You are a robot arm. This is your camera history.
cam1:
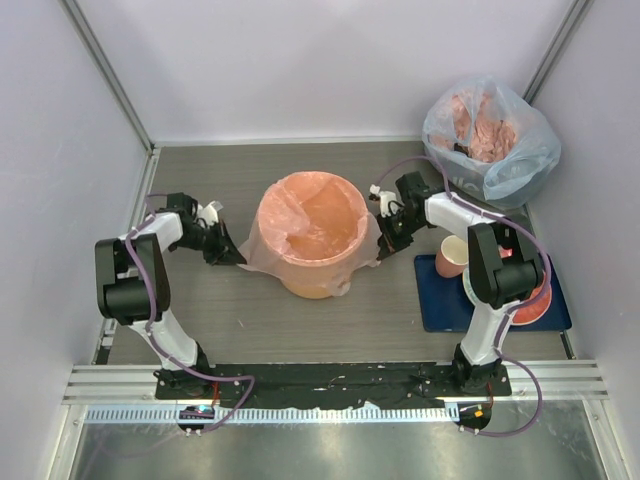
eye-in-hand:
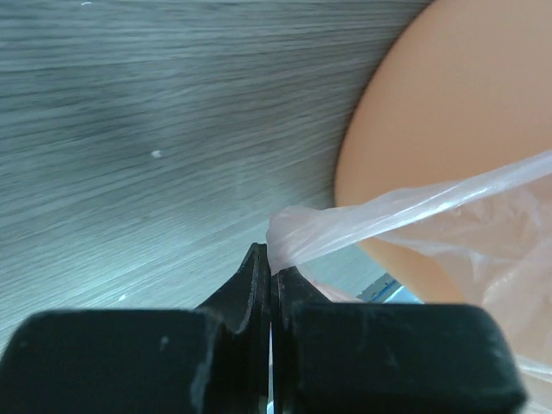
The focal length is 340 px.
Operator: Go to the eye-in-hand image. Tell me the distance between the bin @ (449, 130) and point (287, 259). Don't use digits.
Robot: eleven centimetres
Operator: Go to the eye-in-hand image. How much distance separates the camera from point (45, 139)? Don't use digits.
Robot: ten centimetres
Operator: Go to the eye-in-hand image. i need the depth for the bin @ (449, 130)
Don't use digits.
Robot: seventeen centimetres
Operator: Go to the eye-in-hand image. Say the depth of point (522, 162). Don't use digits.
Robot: fifteen centimetres
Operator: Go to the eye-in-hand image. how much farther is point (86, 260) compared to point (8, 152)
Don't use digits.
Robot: four centimetres
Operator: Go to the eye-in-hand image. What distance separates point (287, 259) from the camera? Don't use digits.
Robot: twelve centimetres
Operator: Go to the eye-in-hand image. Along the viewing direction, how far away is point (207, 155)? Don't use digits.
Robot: fifteen centimetres
